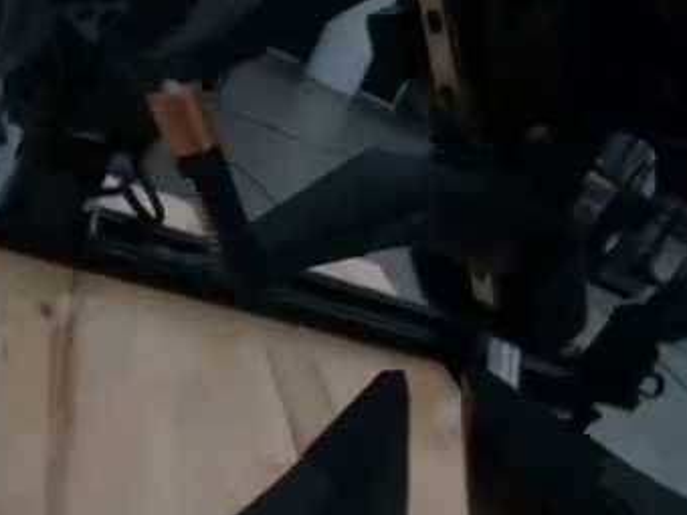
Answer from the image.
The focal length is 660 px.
[INFO] distance camera to the surface at (x=459, y=166): 0.175 meters
[INFO] the surface at (x=239, y=1) z distance from camera: 0.134 meters
[INFO] camera-to-surface at (x=15, y=67) distance: 0.409 meters
[INFO] the surface at (x=97, y=253) depth estimate: 0.465 meters
[INFO] Distance (the surface at (x=15, y=67), the surface at (x=97, y=253)): 0.129 meters
[INFO] the surface at (x=182, y=49) distance from lens: 0.131 meters
[INFO] the surface at (x=164, y=75) depth: 0.130 meters
[INFO] the surface at (x=85, y=334) observed depth: 0.403 meters
